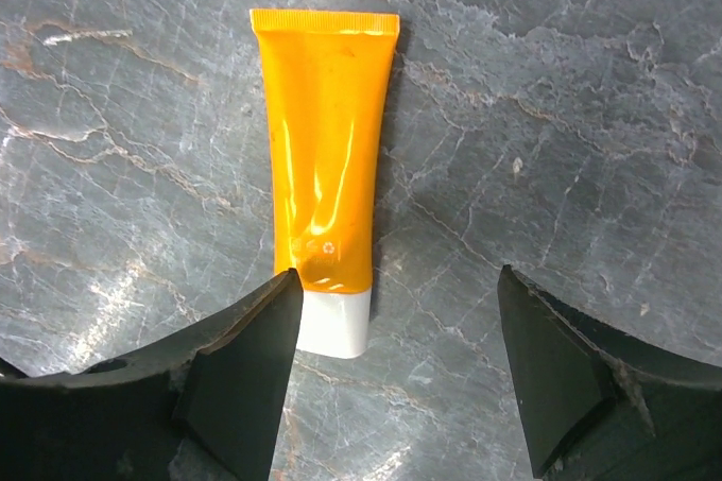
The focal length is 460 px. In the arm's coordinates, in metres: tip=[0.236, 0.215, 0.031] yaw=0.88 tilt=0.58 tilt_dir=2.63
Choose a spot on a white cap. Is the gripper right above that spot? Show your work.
White cap: at (336, 311)
Spot straight below the gripper: (407, 252)
Error right in the picture ≈ -0.023 m
Error up in the picture ≈ -0.018 m
Picture right, in the arm's axes = (cos(yaw), sin(yaw)) = (cos(0.88), sin(0.88)) = (0.637, 0.771)
Picture up, in the arm's axes = (-sin(yaw), cos(yaw)) = (-0.771, 0.637)
Move = error right · picture right + error up · picture up = -0.023 · (0.637, 0.771) + (-0.018) · (-0.771, 0.637) = (-0.001, -0.029) m
New position = tip + move = (0.236, 0.215) + (-0.001, -0.029) = (0.235, 0.186) m
Length of the move = √((-0.001)² + (-0.029)²) = 0.029 m
Lined up (within 0.02 m)? 0.029 ≥ 0.02, so no
